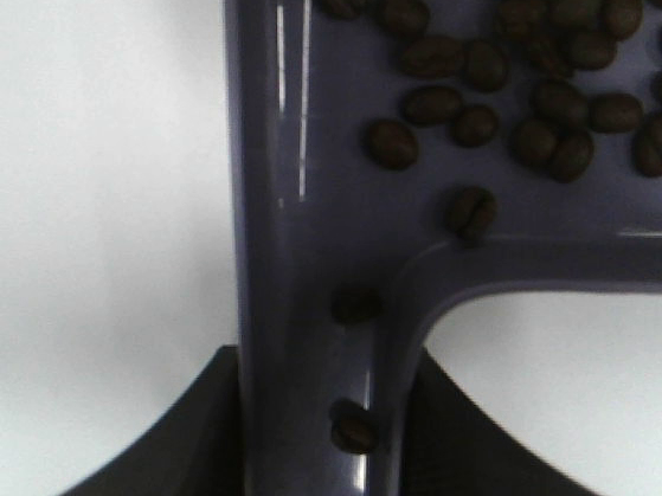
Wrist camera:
Q1. Under 10 in from the camera, the point at x=105, y=165?
(A) No
(B) Yes
A1. B

Q2. Depth of the point at x=143, y=450 from the viewer?
(A) 1.9 in
(B) 5.1 in
(C) 3.1 in
(D) 8.4 in
A2. C

Q3. How far back from the lens is the point at x=45, y=211?
(A) 4.8 in
(B) 7.8 in
A3. A

Q4. Find the real distance, not the image one, between the point at x=628, y=302 and the point at x=55, y=308.
(A) 3.3 in
(B) 4.9 in
(C) 7.1 in
(D) 10.4 in
A4. B

Q5. Tell me the distance between the camera and the point at x=524, y=315.
(A) 10.8 in
(B) 5.0 in
A5. B

Q6. distance the point at x=524, y=315 and the point at x=105, y=165
(A) 3.6 in
(B) 1.8 in
A6. A

